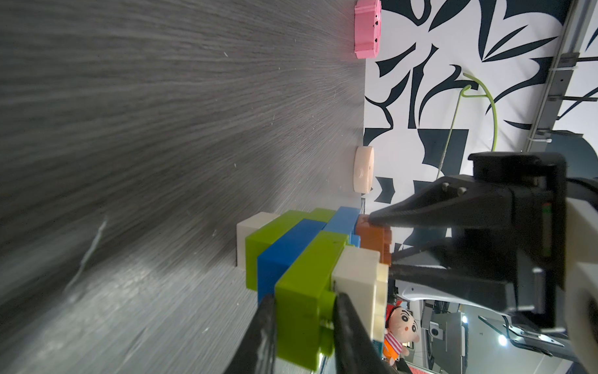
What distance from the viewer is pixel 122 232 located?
0.087 meters

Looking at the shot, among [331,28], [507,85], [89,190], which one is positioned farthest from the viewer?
[507,85]

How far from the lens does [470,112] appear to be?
1.991 ft

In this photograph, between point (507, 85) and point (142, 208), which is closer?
point (142, 208)

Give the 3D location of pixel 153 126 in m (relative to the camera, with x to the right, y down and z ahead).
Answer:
(-0.061, -0.024, 0.093)

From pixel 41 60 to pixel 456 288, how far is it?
0.209m

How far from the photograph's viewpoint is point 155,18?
0.088 metres

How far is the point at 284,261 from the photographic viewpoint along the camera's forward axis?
0.339ft

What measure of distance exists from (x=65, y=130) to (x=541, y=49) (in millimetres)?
837

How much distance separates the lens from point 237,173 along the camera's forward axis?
0.480ft

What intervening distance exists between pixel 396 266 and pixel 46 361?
167 mm

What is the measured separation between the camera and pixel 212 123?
0.400 ft

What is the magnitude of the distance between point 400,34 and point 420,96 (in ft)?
0.565

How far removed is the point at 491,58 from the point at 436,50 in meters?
0.130

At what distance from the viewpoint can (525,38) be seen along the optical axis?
0.510 metres

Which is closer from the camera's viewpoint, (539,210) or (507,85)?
(539,210)

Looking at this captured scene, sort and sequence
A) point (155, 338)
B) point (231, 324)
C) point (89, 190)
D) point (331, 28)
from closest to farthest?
point (89, 190) → point (155, 338) → point (231, 324) → point (331, 28)

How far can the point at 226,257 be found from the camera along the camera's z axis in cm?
14.5

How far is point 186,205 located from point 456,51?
0.745 meters

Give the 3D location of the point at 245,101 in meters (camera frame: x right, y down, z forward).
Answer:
(-0.035, -0.053, 0.145)

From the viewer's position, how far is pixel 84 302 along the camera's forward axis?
0.079m

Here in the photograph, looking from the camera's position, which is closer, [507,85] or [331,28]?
[331,28]

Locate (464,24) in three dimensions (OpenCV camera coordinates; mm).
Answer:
(422, -386, 544)
